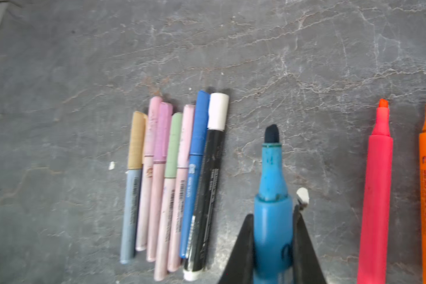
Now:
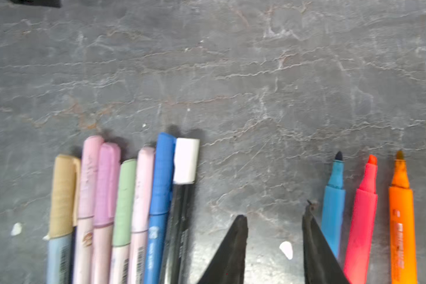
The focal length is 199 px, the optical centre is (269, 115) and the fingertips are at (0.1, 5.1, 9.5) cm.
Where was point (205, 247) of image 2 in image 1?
[231, 187]
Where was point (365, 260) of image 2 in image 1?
[383, 209]
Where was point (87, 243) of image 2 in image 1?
[149, 175]
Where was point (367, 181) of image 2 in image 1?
[379, 124]
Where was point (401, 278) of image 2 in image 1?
out of view
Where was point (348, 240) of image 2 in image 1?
[364, 187]
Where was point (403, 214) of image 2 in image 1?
out of view
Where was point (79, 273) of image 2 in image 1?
[143, 196]
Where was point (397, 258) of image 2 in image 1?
out of view
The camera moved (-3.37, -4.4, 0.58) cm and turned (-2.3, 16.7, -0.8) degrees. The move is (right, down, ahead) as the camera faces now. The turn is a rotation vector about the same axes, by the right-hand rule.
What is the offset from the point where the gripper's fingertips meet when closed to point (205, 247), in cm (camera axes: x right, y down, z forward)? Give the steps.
Same point in image 1: (231, 187)
Lens distortion: small
Corrected for the turn = (231, 187) rotated by (2.3, -16.7, 0.8) degrees = (165, 184)
Disparity in y = 184 − 247 = -63 px
Pixels from centre = 184 − 115 = 69 px
Depth = (focal length × move down − pixels from centre × move ahead) / disparity = (199 × (-4.4) − 69 × 0.58) / (-63) = (-875.6 − 40.02) / (-63) = -915.62 / (-63) = 14.5 cm
Right of the camera ≈ -4.8 cm
Down from the camera ≈ 9.0 cm
Offset = (right, down, depth) − fingertips = (-4.8, 9.0, 14.5) − (0.1, 5.1, 9.5) = (-4.9, 3.9, 5.0) cm
If I closed now, would that point be between the fingertips? no
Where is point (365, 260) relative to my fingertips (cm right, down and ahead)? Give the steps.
Same point in image 1: (383, 209)
Lens distortion: small
Corrected for the turn = (383, 209) rotated by (2.3, -16.7, 0.8) degrees = (313, 191)
Disparity in y = 191 − 260 = -69 px
Pixels from centre = 191 − 115 = 76 px
Depth = (focal length × move down − pixels from centre × move ahead) / disparity = (199 × (-4.4) − 76 × 0.58) / (-69) = (-875.6 − 44.08) / (-69) = -919.68 / (-69) = 13.3 cm
Right of the camera ≈ 6.4 cm
Down from the camera ≈ 9.1 cm
Offset = (right, down, depth) − fingertips = (6.4, 9.1, 13.3) − (0.1, 5.1, 9.5) = (6.3, 4.0, 3.8) cm
If I closed now, would that point be between the fingertips? no
